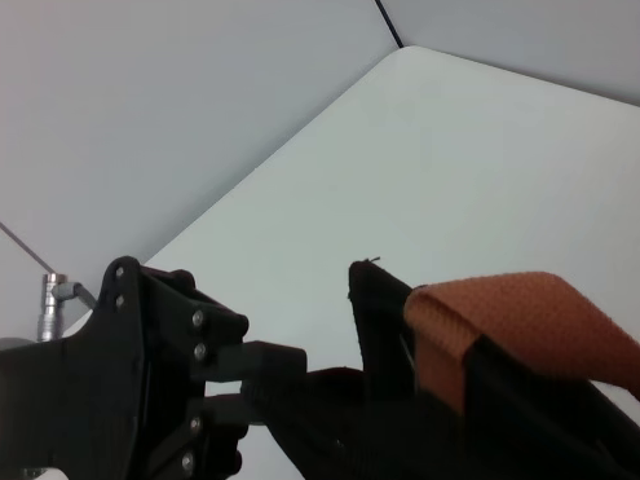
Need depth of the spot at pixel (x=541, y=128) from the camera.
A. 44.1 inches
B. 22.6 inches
B
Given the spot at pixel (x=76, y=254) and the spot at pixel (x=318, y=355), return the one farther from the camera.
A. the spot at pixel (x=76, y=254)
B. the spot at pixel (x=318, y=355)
A
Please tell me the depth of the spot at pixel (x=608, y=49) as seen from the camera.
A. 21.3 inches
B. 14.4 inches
A
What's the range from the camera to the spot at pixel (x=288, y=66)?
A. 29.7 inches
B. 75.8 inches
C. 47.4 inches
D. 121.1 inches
A
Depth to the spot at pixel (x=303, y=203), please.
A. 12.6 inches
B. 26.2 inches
B
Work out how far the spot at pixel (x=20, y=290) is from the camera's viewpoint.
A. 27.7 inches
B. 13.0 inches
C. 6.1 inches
A
